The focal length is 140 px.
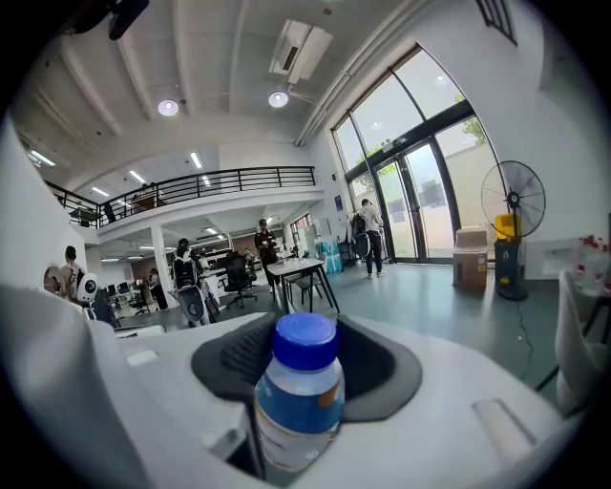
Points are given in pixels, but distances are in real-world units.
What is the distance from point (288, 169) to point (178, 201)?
3861mm

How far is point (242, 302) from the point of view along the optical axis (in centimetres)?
297.2

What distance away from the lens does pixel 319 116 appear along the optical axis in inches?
147.55

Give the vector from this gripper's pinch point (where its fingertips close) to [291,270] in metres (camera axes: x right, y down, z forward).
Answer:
(-0.154, 0.278, 1.629)

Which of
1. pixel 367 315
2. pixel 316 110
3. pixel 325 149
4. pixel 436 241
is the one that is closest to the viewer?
pixel 367 315

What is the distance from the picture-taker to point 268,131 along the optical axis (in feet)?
14.750

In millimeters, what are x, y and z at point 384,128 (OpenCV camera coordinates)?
(1919, -2788, 2678)

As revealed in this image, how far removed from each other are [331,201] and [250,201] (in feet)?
8.554

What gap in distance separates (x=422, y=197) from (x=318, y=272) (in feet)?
8.731

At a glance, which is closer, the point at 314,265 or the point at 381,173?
the point at 314,265

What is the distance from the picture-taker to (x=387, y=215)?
3.327 metres

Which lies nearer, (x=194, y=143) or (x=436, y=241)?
(x=436, y=241)

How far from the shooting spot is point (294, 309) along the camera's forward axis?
2.211 m

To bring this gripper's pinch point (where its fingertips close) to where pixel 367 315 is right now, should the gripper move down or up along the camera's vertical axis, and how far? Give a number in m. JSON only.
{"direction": "down", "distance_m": 0.846}

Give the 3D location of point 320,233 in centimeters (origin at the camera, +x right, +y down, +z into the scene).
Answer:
(55.0, -36.2, 512.3)

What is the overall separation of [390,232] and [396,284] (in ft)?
5.246

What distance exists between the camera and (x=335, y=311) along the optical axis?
6.211 ft

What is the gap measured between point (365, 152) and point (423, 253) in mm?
2953

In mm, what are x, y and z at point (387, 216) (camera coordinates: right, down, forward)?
(2075, -690, 3327)

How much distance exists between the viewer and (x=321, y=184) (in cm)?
504.3

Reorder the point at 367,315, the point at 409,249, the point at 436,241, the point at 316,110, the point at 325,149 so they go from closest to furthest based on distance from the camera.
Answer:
the point at 367,315 → the point at 436,241 → the point at 409,249 → the point at 316,110 → the point at 325,149

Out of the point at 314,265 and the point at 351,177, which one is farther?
the point at 351,177

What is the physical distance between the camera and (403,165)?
2.600m

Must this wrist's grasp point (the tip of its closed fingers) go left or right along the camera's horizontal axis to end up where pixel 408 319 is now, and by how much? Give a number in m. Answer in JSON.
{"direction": "right", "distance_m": 1.140}

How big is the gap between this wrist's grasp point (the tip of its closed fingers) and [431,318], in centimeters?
184.0

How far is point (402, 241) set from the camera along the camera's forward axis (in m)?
3.074

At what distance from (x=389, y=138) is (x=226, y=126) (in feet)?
16.918
